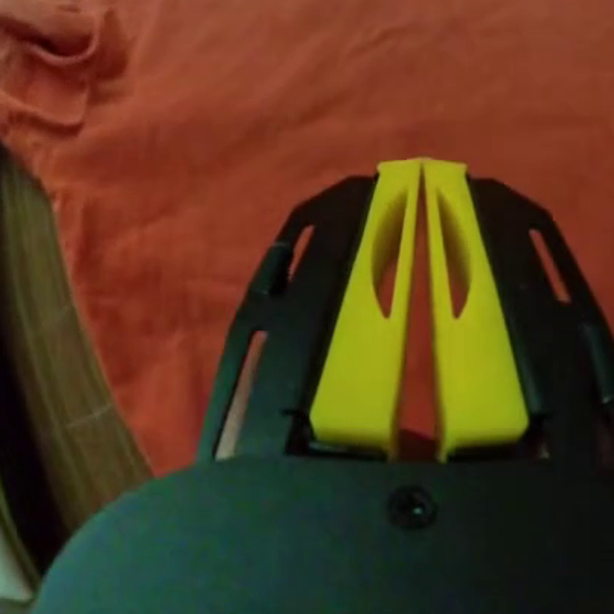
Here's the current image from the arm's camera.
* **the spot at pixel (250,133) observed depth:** 12.2 inches
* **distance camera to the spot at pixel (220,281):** 12.3 inches
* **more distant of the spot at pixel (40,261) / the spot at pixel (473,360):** the spot at pixel (40,261)
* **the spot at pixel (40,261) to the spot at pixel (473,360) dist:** 16.5 inches
